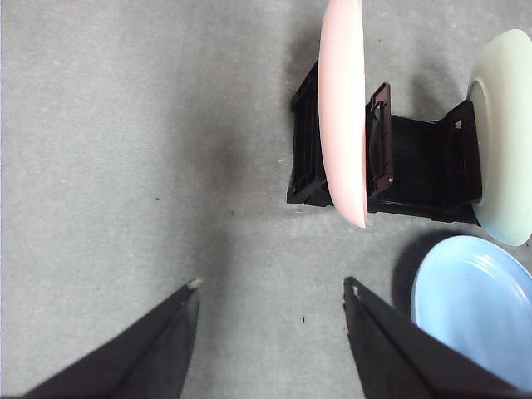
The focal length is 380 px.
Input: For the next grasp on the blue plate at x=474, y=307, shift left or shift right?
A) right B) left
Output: A)
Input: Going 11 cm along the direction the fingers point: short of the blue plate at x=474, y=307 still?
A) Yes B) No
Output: A)
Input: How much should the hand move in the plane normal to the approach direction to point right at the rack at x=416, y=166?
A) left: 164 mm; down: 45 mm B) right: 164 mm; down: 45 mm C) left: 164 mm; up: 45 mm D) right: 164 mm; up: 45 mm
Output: B)
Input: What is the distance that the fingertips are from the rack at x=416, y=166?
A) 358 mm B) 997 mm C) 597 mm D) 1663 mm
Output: A)
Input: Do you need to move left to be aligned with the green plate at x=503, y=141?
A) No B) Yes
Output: A)
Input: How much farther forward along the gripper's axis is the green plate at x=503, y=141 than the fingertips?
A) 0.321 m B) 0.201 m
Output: B)
